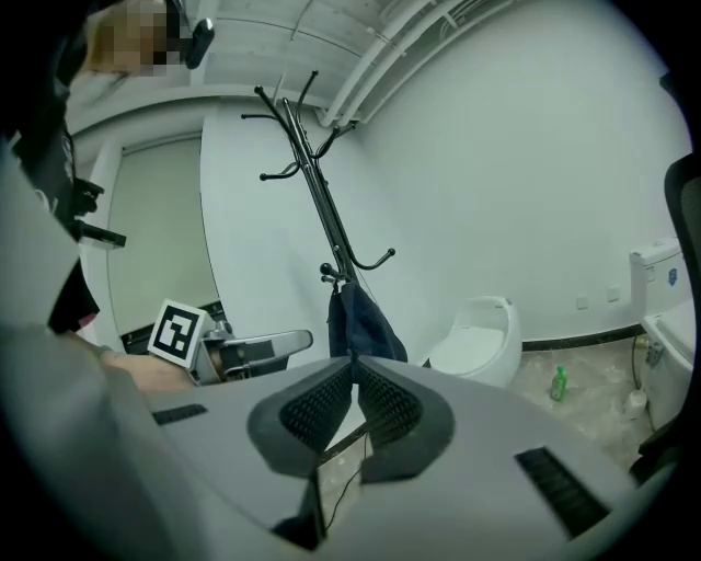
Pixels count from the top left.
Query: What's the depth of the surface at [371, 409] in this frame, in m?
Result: 0.083 m
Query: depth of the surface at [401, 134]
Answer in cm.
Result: 123.3 cm
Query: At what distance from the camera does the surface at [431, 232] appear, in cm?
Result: 136.4 cm
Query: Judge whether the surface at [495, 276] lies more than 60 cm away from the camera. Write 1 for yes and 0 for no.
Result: 1
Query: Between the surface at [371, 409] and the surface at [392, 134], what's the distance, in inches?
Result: 76.8 in
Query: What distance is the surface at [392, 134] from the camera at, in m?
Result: 1.295 m
